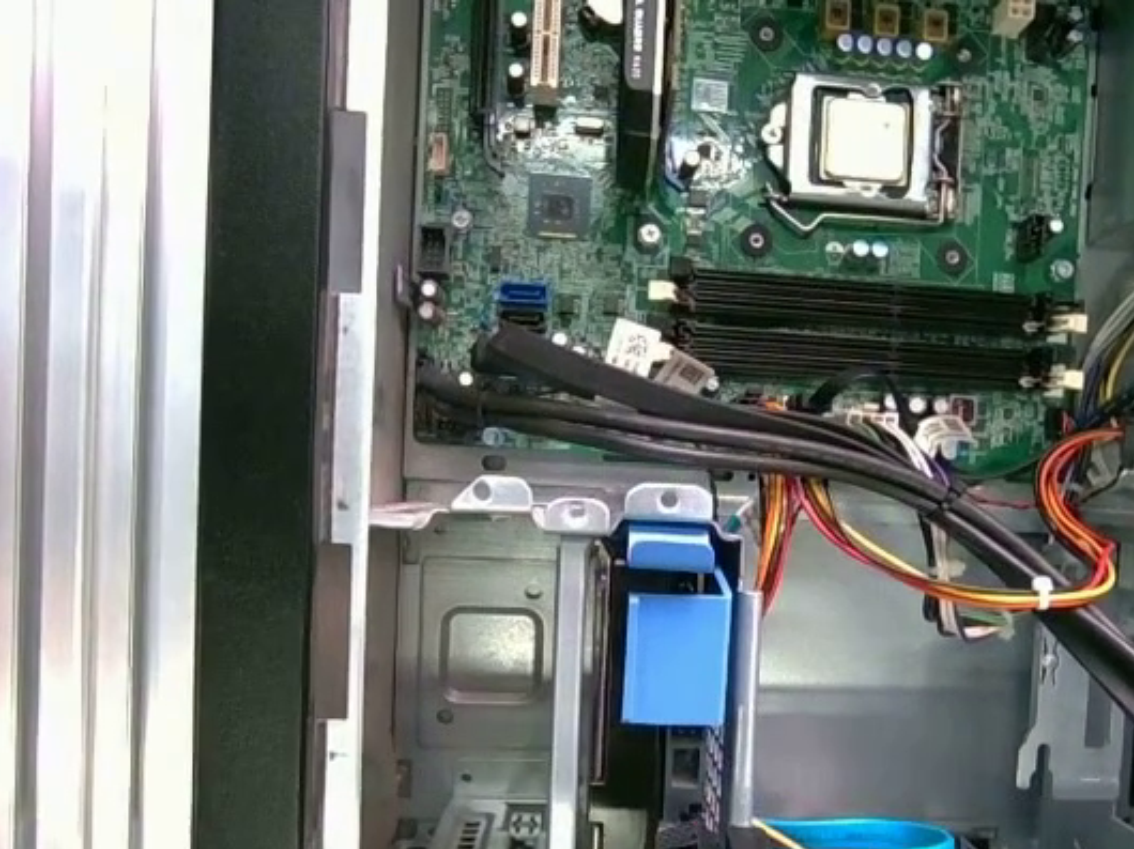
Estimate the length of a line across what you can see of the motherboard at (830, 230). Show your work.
True size ~ 24.5 cm
Opposite edges: (418, 219), (1079, 238)
Size in the image = sqrt((1079 - 418)**2 + (238 - 219)**2) = 661 px
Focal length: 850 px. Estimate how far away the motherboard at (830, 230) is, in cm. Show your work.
Depth = focal length * true size / size in the image = 850 * 24.5 / 661 = 31.5 cm
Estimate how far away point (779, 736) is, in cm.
33.1
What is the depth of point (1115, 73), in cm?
31.4
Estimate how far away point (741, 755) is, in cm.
17.9
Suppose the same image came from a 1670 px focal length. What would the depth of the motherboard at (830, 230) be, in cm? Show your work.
Depth = focal length * true size / size in the image = 1670 * 24.5 / 661 = 61.9 cm
